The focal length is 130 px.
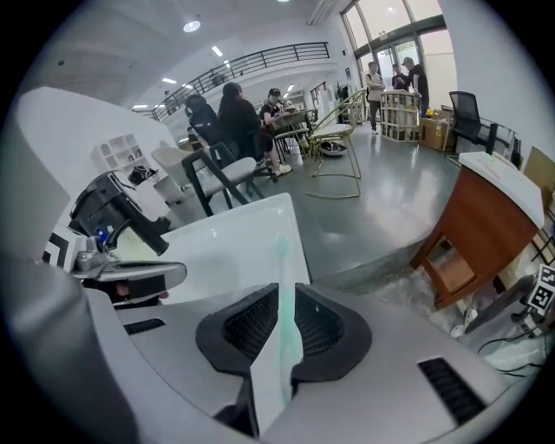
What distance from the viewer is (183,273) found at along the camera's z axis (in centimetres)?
13.4

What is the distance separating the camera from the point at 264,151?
1280 millimetres

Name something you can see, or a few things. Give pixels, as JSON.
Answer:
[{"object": "toothbrush", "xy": [287, 300]}]

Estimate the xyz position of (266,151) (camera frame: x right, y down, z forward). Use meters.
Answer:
(-0.190, -0.761, 1.307)

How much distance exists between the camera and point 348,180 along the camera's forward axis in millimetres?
1120

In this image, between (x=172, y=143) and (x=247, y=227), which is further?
(x=172, y=143)

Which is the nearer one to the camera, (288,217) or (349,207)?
(288,217)

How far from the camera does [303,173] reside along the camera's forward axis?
4.739 ft

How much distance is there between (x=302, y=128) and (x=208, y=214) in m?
1.670

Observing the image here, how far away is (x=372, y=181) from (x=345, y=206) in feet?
1.510

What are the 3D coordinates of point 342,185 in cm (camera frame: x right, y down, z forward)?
(51.3, -32.7, 108.9)

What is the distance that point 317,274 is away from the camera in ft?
1.962

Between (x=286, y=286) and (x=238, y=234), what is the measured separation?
0.426ft

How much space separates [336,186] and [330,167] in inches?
17.64

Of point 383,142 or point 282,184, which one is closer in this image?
point 282,184

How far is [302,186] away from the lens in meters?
1.237

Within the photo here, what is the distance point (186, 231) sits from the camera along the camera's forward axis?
0.283 metres

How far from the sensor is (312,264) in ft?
2.108
